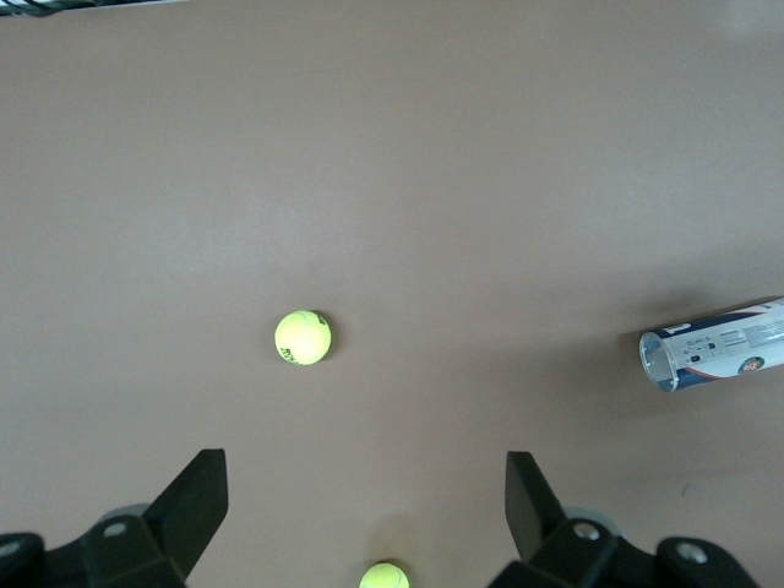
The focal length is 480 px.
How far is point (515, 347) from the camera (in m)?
0.623
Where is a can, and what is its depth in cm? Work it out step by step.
Pixel: (717, 359)
Endpoints: (708, 316), (724, 377)
Size in pixels = √((724 − 708)² + (377 − 316)²) = 63 px
True size ≈ 7.5 cm
Depth = focal length × true size / size in pixels = 480 × 7.5 / 63 = 57.1 cm
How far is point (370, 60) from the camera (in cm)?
59.7
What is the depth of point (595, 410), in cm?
62.8
